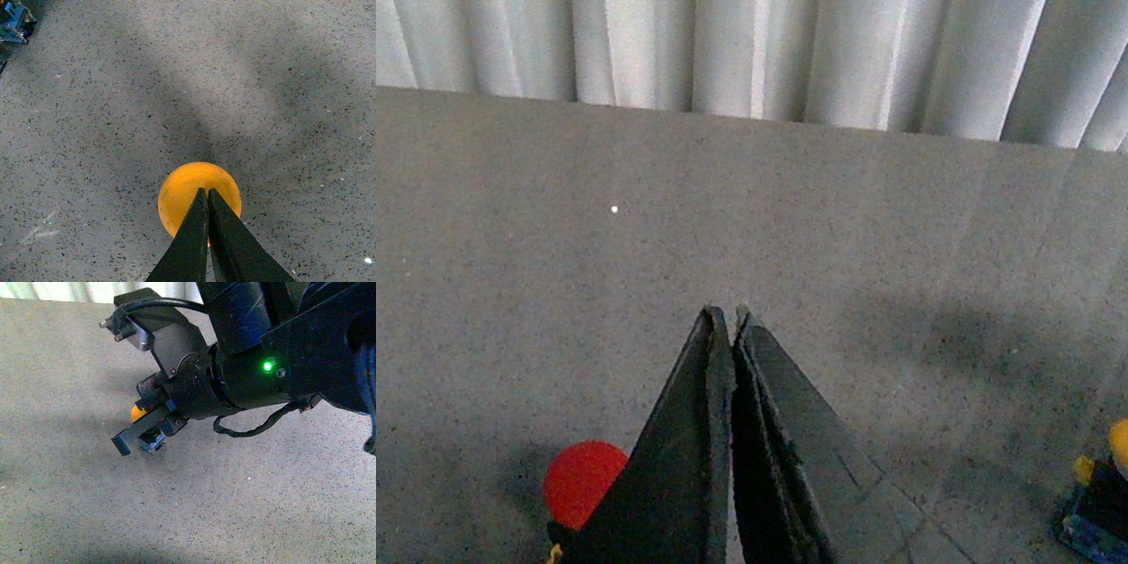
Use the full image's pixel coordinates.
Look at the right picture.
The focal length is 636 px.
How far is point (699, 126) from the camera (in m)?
0.71
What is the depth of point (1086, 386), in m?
0.40
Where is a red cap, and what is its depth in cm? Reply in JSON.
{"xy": [582, 483], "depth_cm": 25.5}
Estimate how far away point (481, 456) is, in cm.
34.7
